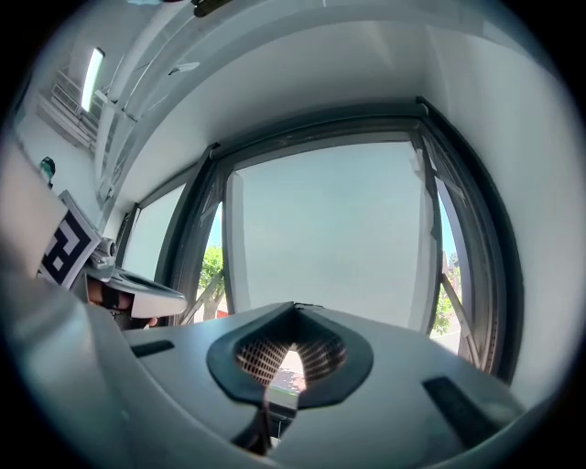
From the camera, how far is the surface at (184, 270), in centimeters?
40 cm
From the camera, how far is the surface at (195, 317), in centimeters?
41 cm
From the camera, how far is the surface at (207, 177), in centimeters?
52 cm
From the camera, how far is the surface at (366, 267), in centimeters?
41 cm
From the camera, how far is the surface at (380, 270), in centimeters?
39 cm
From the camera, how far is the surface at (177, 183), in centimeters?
81 cm
